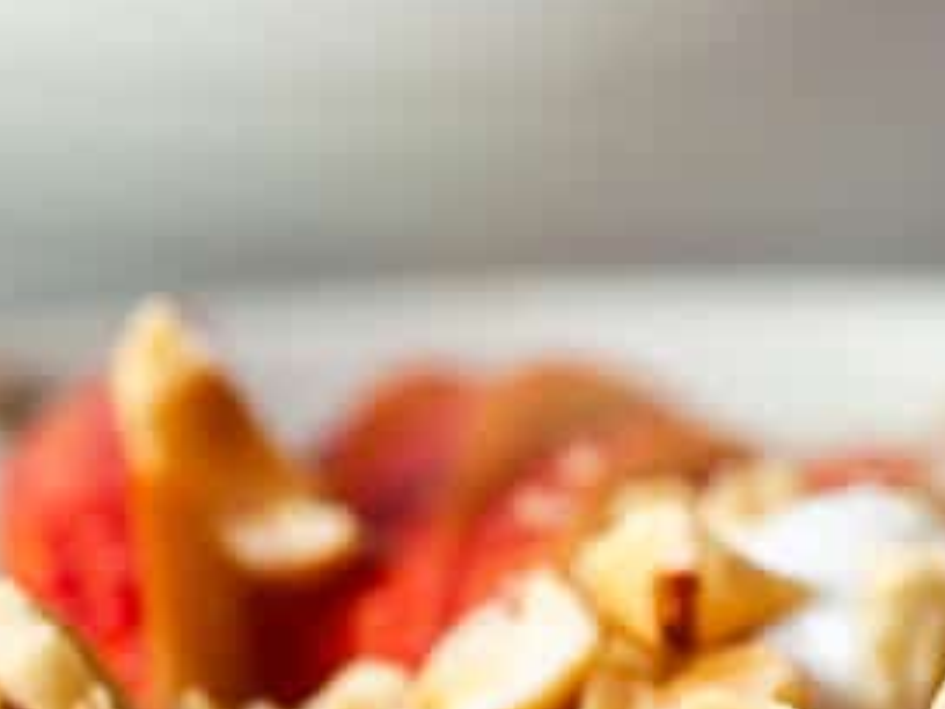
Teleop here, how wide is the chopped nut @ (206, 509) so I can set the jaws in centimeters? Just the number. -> 1.1
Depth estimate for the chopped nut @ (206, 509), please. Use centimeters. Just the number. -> 46.1
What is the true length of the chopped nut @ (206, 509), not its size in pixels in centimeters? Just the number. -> 1.9
